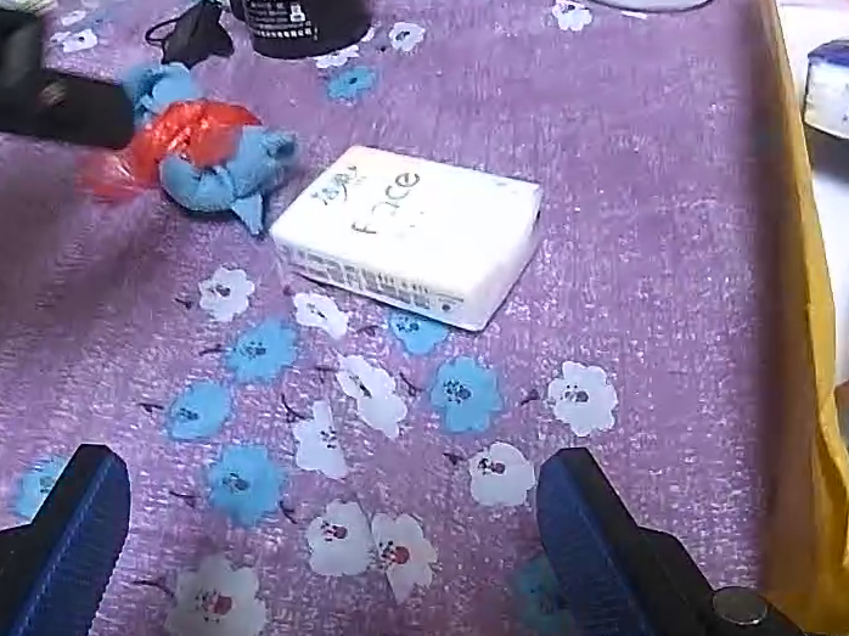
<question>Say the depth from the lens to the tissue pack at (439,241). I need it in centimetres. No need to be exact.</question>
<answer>From the viewpoint of this photo, the tissue pack at (439,241) is 19 centimetres away.</answer>
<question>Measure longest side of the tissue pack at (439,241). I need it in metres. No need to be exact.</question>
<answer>Measured along its longest side, the tissue pack at (439,241) is about 0.07 metres.</answer>
